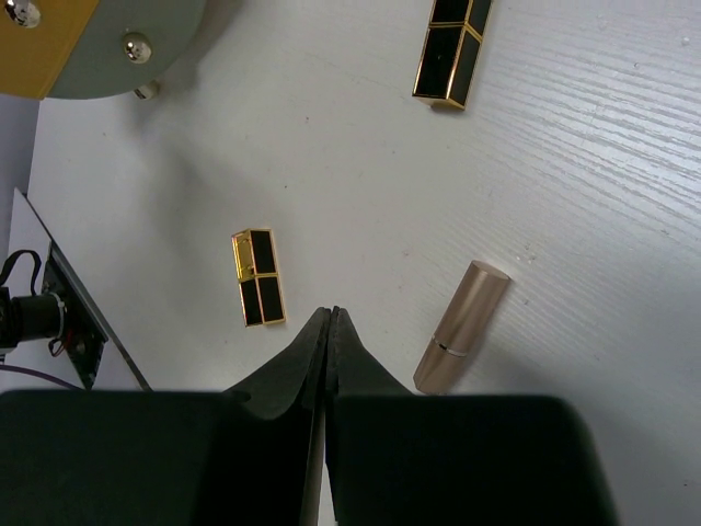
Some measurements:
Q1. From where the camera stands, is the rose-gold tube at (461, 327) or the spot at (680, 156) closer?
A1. The spot at (680, 156) is in front.

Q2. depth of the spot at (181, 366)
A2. The depth is 438 millimetres.

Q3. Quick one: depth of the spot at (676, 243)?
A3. Its depth is about 182 millimetres.

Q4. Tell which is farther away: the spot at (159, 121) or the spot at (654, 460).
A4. The more distant is the spot at (159, 121).

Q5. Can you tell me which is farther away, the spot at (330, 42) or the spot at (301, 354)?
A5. The spot at (330, 42) sits farther back.

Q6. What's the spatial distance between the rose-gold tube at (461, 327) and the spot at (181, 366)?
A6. About 321 millimetres, straight-line.

